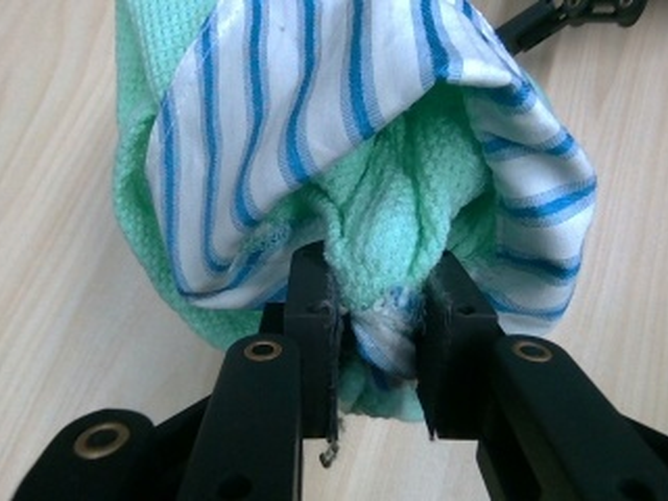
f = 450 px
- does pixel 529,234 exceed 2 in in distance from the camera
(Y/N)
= Y.
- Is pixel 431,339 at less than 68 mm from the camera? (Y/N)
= N.
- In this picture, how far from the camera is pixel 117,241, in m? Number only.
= 0.216
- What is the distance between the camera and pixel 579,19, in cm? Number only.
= 22.8
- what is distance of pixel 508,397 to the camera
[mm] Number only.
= 67
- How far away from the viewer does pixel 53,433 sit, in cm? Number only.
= 19.4
